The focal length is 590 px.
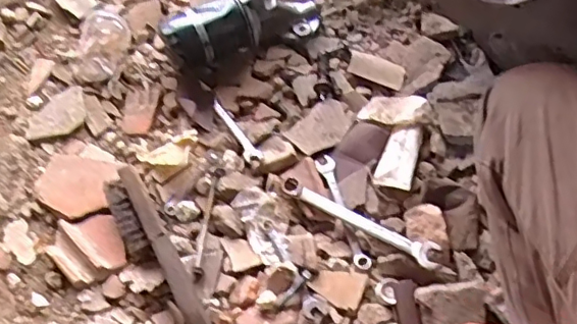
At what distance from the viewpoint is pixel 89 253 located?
0.684 metres

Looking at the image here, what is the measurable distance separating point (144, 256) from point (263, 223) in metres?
0.143

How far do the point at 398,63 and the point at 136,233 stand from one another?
42.3 cm

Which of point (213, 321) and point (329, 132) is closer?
point (213, 321)

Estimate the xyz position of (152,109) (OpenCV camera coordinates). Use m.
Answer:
(-0.186, -0.072, 0.800)

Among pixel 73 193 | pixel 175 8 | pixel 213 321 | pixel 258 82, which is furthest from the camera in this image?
pixel 175 8

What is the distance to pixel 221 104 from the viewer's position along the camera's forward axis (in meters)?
0.799

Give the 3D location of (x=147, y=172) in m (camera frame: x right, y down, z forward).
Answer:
(-0.180, 0.014, 0.748)

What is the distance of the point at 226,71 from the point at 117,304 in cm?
35.2

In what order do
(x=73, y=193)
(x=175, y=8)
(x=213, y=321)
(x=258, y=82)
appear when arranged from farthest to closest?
1. (x=175, y=8)
2. (x=258, y=82)
3. (x=73, y=193)
4. (x=213, y=321)

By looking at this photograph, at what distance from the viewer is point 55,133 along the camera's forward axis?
30.76 inches

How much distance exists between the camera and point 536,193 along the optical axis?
0.441 metres

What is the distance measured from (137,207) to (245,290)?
0.160 metres

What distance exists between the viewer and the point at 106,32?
2.698 feet

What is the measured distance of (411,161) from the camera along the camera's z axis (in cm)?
72.9

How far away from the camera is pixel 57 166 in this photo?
74.4 centimetres

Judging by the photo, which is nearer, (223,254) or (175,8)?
(223,254)

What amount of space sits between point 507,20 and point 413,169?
22.2 cm

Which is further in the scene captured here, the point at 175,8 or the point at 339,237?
the point at 175,8

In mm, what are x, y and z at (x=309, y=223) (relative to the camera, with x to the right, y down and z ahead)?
(26, 76, 719)

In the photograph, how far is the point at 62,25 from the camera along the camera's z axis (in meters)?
0.887

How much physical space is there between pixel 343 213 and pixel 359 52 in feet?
0.874

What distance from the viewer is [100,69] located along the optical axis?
32.31 inches
